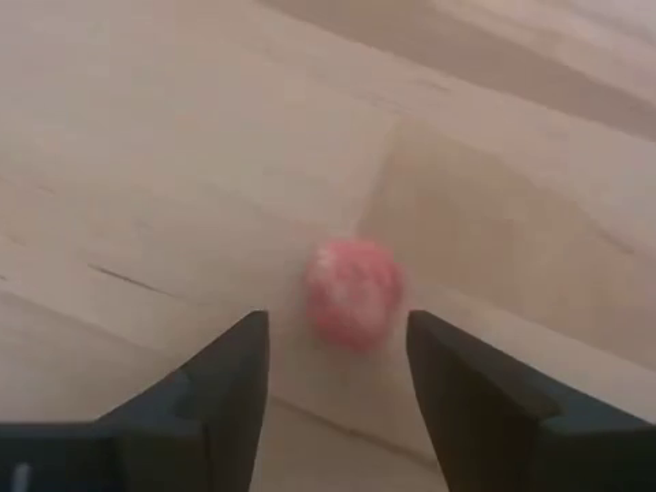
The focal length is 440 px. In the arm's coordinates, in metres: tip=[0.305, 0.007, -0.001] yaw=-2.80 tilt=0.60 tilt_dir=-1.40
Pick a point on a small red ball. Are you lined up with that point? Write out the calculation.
Small red ball: at (354, 290)
Spot straight below the gripper: (335, 326)
Offset right in the image ≈ 0.006 m
Offset up in the image ≈ 0.010 m
Image right, in the arm's axes = (cos(yaw), sin(yaw)) = (cos(-2.80), sin(-2.80)) = (-0.942, -0.335)
Image up, in the arm's axes = (-sin(yaw), cos(yaw)) = (0.335, -0.942)
Move = offset right × image right + offset up × image up = 0.006 × (-0.942, -0.335) + 0.010 × (0.335, -0.942) = (-0.002, -0.011) m
Goal = tip + move = (0.305, 0.007) + (-0.002, -0.011) = (0.303, -0.004) m
Length of the move = √((-0.002)² + (-0.011)²) = 0.011 m
Lined up (within 0.02 m)? 0.011 < 0.02, so yes
